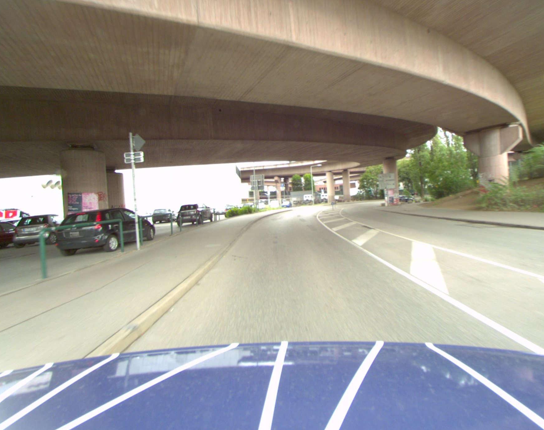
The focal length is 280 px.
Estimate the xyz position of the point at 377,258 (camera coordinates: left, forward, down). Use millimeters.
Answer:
(-2868, 7555, 1152)

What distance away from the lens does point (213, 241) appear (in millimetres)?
11144

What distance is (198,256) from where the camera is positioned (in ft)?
27.3

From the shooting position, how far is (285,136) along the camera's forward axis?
794 inches

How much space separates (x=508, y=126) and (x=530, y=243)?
60.1ft

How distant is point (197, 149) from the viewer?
18.9m

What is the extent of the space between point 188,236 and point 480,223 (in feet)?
47.0

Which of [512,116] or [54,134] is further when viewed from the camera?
[512,116]

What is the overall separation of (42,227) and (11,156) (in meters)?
4.80

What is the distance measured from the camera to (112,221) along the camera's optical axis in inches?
384

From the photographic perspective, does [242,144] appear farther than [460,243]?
Yes

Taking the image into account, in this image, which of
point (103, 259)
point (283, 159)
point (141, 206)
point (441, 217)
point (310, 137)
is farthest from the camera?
point (141, 206)

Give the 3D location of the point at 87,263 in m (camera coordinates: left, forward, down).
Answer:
(5.33, 8.53, 1.40)

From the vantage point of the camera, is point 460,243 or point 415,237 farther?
point 415,237

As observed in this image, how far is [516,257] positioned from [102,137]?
1769cm

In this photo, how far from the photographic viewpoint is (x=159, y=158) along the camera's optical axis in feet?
66.4

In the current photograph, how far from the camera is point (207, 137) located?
17.2 meters

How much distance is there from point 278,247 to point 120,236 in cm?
502

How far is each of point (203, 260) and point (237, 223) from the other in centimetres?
1130

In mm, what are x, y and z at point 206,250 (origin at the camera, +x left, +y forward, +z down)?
(2046, 9120, 1110)

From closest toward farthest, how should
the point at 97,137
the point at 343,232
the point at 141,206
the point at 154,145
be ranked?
1. the point at 343,232
2. the point at 97,137
3. the point at 154,145
4. the point at 141,206

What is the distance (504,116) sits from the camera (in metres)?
17.9

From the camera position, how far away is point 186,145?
17641 mm
